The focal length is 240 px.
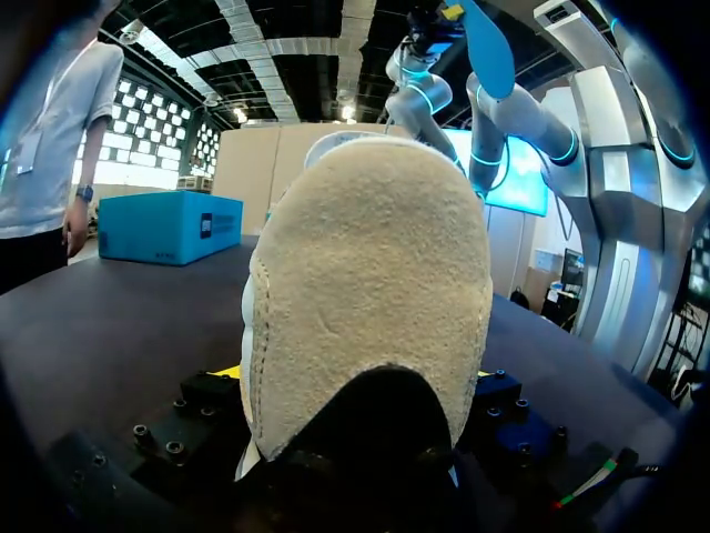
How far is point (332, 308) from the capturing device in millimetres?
52

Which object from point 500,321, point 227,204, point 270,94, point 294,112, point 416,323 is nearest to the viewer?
point 416,323

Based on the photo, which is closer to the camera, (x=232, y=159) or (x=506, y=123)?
(x=506, y=123)

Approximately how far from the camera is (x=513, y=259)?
88.04 inches

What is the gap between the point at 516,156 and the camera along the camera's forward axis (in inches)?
53.87

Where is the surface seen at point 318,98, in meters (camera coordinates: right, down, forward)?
(-0.947, -4.832, 5.178)

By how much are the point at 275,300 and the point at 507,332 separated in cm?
30.1

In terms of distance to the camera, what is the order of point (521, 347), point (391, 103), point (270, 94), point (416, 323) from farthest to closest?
point (270, 94) > point (391, 103) > point (521, 347) > point (416, 323)

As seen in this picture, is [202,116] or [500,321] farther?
[202,116]

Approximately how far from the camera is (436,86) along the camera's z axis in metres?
0.396

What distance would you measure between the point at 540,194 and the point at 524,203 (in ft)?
0.570

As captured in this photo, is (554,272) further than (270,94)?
No

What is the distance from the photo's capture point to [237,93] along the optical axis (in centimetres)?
440.5

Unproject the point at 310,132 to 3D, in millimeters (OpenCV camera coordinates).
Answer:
(-448, -1455, 2116)

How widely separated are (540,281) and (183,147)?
7.963 m

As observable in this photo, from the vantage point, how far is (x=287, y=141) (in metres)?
2.155

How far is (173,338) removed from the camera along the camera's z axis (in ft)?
0.498

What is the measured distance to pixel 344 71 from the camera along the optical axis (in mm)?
3945

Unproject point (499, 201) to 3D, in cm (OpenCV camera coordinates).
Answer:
(118.5, -56.9, 156.8)

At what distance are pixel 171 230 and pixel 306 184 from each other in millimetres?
429

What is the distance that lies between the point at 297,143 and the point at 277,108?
450.9cm

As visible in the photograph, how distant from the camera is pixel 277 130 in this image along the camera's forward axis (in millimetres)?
2132

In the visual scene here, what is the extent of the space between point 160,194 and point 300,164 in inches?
84.07
